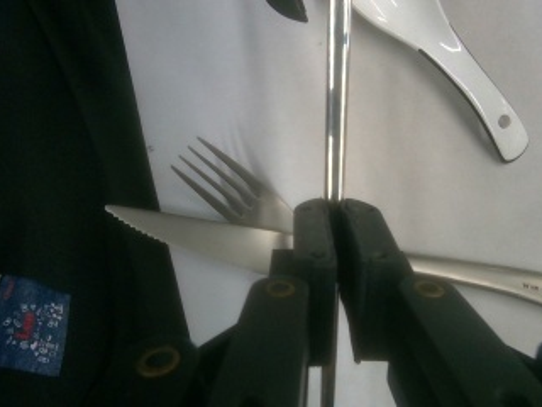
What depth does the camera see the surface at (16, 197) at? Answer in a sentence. The estimated depth of the surface at (16, 197) from the camera is 7.8 inches.
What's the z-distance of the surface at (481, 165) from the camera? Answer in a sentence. From where the picture was taken, the surface at (481, 165) is about 6.7 inches away.
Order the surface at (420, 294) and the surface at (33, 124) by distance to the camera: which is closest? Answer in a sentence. Of the surface at (420, 294) and the surface at (33, 124), the one in front from the camera's view is the surface at (420, 294).
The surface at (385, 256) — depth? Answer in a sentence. The surface at (385, 256) lies at roughly 2.9 inches from the camera.
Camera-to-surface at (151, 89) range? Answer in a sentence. The surface at (151, 89) lies at roughly 6.9 inches from the camera.
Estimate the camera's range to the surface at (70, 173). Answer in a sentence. Seen from the camera, the surface at (70, 173) lies at a depth of 8.0 inches.
